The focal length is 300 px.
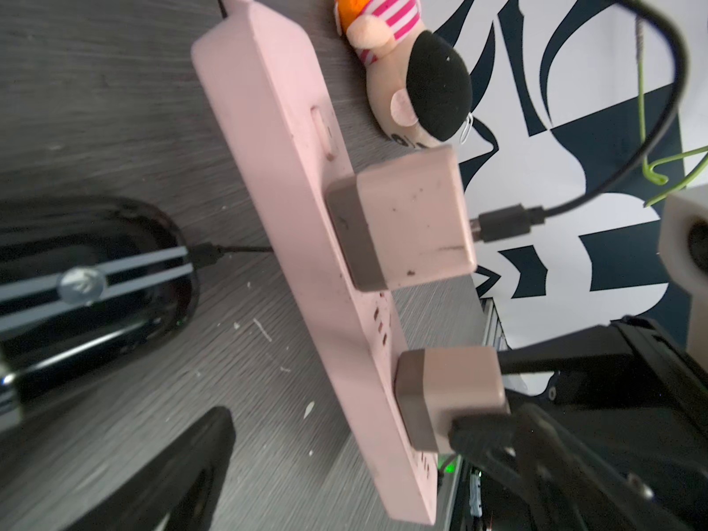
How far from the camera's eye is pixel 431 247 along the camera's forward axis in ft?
0.309

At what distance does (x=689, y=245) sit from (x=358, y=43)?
27.2cm

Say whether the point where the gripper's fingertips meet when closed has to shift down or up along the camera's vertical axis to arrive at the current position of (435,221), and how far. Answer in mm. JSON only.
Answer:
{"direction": "up", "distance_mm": 60}

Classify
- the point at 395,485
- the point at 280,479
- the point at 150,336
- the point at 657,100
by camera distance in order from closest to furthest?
1. the point at 150,336
2. the point at 395,485
3. the point at 280,479
4. the point at 657,100

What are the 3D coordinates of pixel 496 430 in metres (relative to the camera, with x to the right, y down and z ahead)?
(0.053, 0.057, 0.109)

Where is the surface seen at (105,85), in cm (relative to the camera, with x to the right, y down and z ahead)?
(-10.6, -7.2, 13.0)

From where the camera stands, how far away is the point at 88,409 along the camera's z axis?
111mm

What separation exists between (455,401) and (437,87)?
252 mm

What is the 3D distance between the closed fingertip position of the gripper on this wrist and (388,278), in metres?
0.044

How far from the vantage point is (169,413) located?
0.130 metres

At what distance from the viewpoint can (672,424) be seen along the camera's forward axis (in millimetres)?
94

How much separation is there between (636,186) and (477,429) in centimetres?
48.1

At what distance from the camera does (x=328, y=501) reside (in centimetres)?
19.0

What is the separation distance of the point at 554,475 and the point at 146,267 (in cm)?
13.1

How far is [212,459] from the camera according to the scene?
0.088m

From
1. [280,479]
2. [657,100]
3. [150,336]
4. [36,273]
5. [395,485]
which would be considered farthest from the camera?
[657,100]

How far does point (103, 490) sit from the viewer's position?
0.364ft

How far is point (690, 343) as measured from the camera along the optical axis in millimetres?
117

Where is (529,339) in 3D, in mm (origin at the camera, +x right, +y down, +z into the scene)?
(348, 135, 575)

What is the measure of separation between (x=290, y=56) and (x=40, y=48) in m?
0.101

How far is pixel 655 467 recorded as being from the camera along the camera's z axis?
0.299 ft

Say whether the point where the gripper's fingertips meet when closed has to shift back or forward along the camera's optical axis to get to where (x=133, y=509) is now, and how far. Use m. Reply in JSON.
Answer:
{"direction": "back", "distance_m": 0.027}

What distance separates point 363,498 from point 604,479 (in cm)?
19.7

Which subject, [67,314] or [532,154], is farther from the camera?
[532,154]

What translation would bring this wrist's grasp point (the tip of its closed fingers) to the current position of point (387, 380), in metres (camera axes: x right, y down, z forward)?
(0.009, -0.005, 0.023)

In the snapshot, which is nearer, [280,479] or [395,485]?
[395,485]

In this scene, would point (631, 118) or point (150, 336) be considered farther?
point (631, 118)
